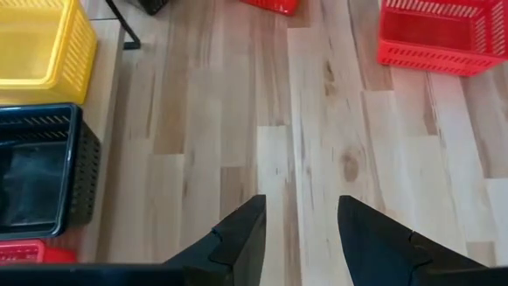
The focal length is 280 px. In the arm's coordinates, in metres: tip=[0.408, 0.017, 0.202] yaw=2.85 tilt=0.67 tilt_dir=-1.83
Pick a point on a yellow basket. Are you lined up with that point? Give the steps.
Yellow basket: at (47, 33)
Spot straight below the gripper: (297, 237)
Error right in the image ≈ -0.287 m
Error up in the image ≈ 0.224 m
Image right, in the arm's axes = (cos(yaw), sin(yaw)) = (cos(2.85), sin(2.85)) = (-0.958, 0.287)
Image up, in the arm's axes = (-sin(yaw), cos(yaw)) = (-0.287, -0.958)
Move = error right × image right + error up × image up = -0.287 × (-0.958, 0.287) + 0.224 × (-0.287, -0.958) = (0.211, -0.297) m
Goal = tip + move = (0.408, 0.017) + (0.211, -0.297) = (0.619, -0.280) m
Length of the move = √(0.211² + (-0.297)²) = 0.364 m
Lined up (within 0.02 m)? 0.364 ≥ 0.02, so no
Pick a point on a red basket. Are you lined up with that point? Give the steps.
Red basket: at (449, 36)
Spot straight below the gripper: (297, 237)
Error right in the image ≈ 0.214 m
Error up in the image ≈ 0.266 m
Image right, in the arm's axes = (cos(yaw), sin(yaw)) = (cos(2.85), sin(2.85)) = (-0.958, 0.287)
Image up, in the arm's axes = (-sin(yaw), cos(yaw)) = (-0.287, -0.958)
Move = error right × image right + error up × image up = 0.214 × (-0.958, 0.287) + 0.266 × (-0.287, -0.958) = (-0.281, -0.193) m
Goal = tip + move = (0.408, 0.017) + (-0.281, -0.193) = (0.127, -0.176) m
Length of the move = √((-0.281)² + (-0.193)²) = 0.341 m
Lined up (within 0.02 m)? 0.341 ≥ 0.02, so no
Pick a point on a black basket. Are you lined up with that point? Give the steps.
Black basket: at (49, 143)
Spot straight below the gripper: (297, 237)
Error right in the image ≈ -0.258 m
Error up in the image ≈ 0.092 m
Image right, in the arm's axes = (cos(yaw), sin(yaw)) = (cos(2.85), sin(2.85)) = (-0.958, 0.287)
Image up, in the arm's axes = (-sin(yaw), cos(yaw)) = (-0.287, -0.958)
Move = error right × image right + error up × image up = -0.258 × (-0.958, 0.287) + 0.092 × (-0.287, -0.958) = (0.221, -0.162) m
Goal = tip + move = (0.408, 0.017) + (0.221, -0.162) = (0.629, -0.145) m
Length of the move = √(0.221² + (-0.162)²) = 0.274 m
Lined up (within 0.02 m)? 0.274 ≥ 0.02, so no
